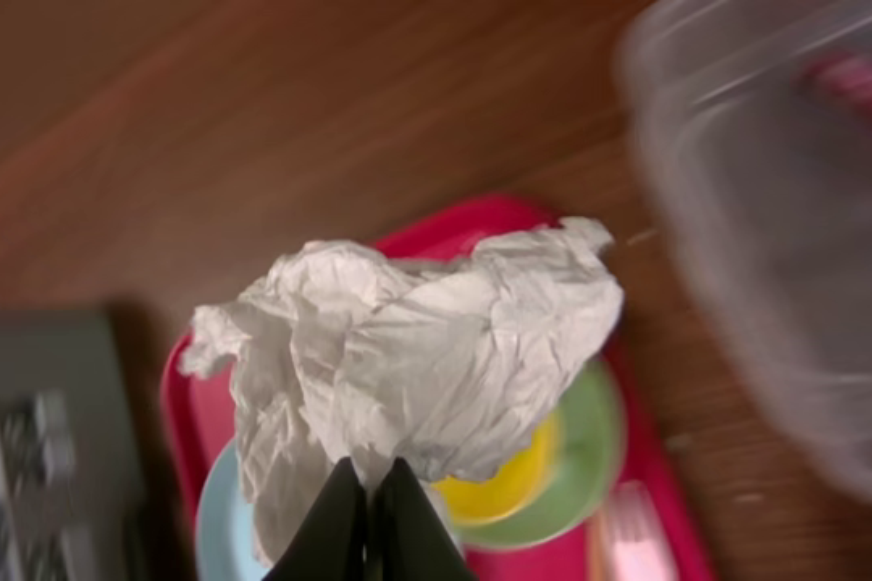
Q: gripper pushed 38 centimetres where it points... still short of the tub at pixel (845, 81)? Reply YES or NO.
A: NO
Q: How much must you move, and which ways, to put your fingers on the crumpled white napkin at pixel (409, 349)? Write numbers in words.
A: one centimetre right, one centimetre up and three centimetres forward
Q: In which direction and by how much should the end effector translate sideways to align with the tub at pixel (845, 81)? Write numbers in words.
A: twenty-two centimetres right
